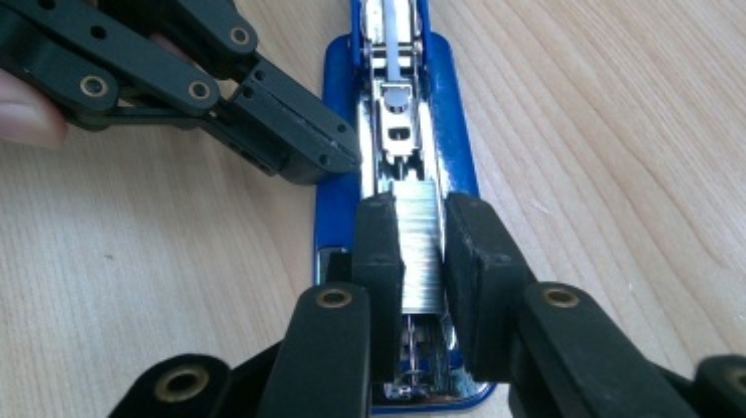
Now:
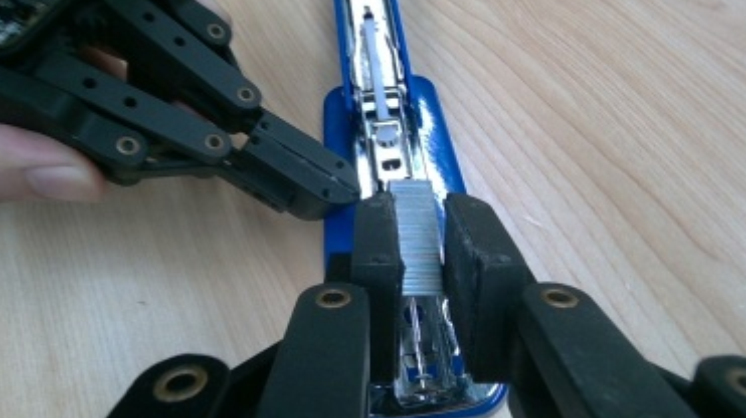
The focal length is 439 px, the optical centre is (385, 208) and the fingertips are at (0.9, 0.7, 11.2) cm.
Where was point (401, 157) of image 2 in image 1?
[410, 126]
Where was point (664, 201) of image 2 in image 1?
[679, 200]
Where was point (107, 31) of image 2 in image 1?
out of view
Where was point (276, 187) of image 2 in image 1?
[268, 149]
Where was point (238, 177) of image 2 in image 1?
[224, 133]
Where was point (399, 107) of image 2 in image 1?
[412, 68]
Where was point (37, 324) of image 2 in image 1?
out of view
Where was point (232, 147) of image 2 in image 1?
[219, 97]
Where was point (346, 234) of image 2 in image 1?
[340, 206]
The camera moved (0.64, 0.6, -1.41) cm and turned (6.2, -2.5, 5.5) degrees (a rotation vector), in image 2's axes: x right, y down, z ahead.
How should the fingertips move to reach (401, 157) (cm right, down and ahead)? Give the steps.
Match in image 1: (410, 126)
Lens distortion: small
Without the rotation = (410, 126) rotated by (-6.2, 2.5, -5.5) degrees = (423, 171)
Parallax in x = 423 - 401 = 22 px
Pixels from centre = 423 - 385 = 38 px
Depth = (focal length * move right - pixels from centre * move ahead) / parallax = (439 * 0.64 - 38 * (-1.41)) / 22 = (280.96 - (-53.58)) / 22 = 334.54 / 22 = 15.2 cm
Right of the camera = (x - centre x) * depth / focal length = (401 - 385) * 15.2 / 439 = 0.6 cm
Down from the camera = (y - centre y) * depth / focal length = (157 - 208) * 15.2 / 439 = -1.8 cm
From the fingertips = (right, down, depth) - fingertips = (0.6, -1.8, 15.2) - (0.9, 0.7, 11.2) = (-0.3, -2.5, 4.0) cm
Between the fingers? no
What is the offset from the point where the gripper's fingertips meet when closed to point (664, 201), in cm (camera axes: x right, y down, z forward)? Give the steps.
Match in image 1: (679, 200)
Lens distortion: small
Without the rotation = (679, 200) rotated by (-6.2, 2.5, -5.5) degrees = (708, 218)
Parallax in x = 708 - 664 = 44 px
Pixels from centre = 708 - 385 = 323 px
Depth = (focal length * move right - pixels from centre * move ahead) / parallax = (439 * 0.64 - 323 * (-1.41)) / 44 = (280.96 - (-455.43)) / 44 = 736.39 / 44 = 16.7 cm
Right of the camera = (x - centre x) * depth / focal length = (664 - 385) * 16.7 / 439 = 10.6 cm
Down from the camera = (y - centre y) * depth / focal length = (201 - 208) * 16.7 / 439 = -0.3 cm
From the fingertips = (right, down, depth) - fingertips = (10.6, -0.3, 16.7) - (0.9, 0.7, 11.2) = (9.7, -1.0, 5.5) cm
Between the fingers? no
